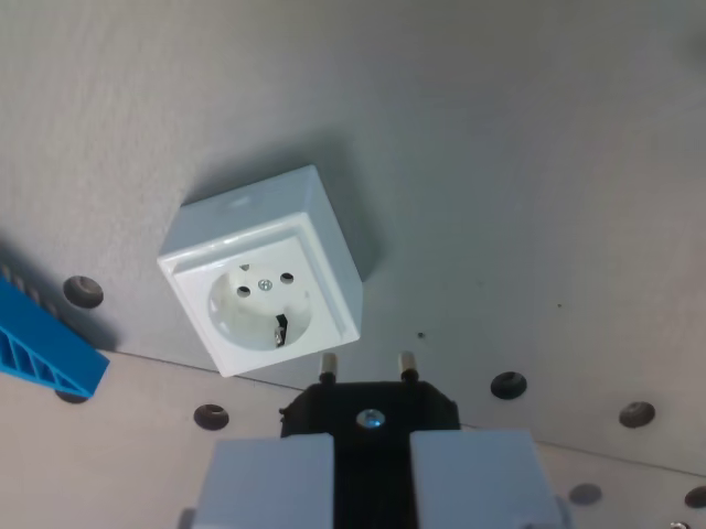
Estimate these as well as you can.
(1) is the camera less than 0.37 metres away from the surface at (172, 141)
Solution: Yes.
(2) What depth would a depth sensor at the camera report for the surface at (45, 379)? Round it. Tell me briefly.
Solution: Approximately 0.29 metres.
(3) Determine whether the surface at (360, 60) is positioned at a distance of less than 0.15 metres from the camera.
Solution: No.
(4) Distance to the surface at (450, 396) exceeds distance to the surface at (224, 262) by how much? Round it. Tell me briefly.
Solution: 0.09 metres, approximately.
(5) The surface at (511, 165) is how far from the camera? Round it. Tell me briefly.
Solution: Maybe 0.28 metres.
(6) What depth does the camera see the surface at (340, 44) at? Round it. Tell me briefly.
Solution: About 0.26 metres.
